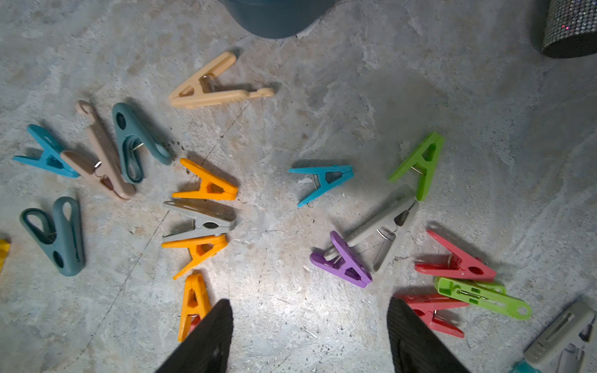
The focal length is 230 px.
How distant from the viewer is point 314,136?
183 mm

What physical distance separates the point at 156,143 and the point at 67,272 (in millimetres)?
117

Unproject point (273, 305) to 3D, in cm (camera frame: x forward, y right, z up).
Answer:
(19.3, -2.0, -8.9)

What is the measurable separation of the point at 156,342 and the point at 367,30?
0.29 meters

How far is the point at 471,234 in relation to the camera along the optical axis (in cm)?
18.3

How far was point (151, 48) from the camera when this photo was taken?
182mm

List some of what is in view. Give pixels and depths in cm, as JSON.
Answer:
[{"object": "bench", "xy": [327, 81], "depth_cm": 17.9}]

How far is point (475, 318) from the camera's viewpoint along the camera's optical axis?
18.7 centimetres

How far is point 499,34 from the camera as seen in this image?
0.564 feet

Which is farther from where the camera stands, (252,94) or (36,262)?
(36,262)

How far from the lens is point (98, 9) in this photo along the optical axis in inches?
7.11

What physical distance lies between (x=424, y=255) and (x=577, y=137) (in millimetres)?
144

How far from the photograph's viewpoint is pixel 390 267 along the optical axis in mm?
187

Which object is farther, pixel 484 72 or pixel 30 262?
pixel 30 262

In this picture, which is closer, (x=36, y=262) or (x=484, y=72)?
(x=484, y=72)

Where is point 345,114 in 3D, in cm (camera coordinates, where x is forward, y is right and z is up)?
(18.1, 3.7, 5.2)

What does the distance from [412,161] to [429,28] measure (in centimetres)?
9.6

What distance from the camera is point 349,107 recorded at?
7.09 inches
